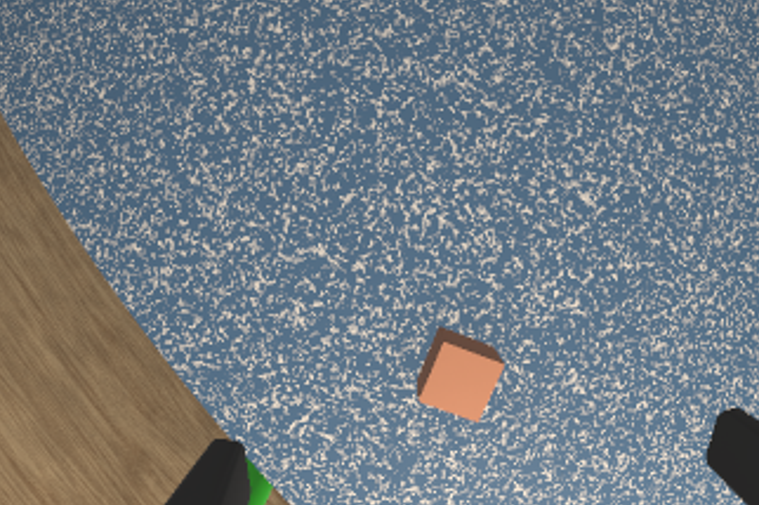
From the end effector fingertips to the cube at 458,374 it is 0.198 metres.
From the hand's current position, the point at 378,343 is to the left.
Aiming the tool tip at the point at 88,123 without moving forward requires 0.221 metres to the left and 0.086 metres up.
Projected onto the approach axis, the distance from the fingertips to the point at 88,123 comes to 0.260 metres.
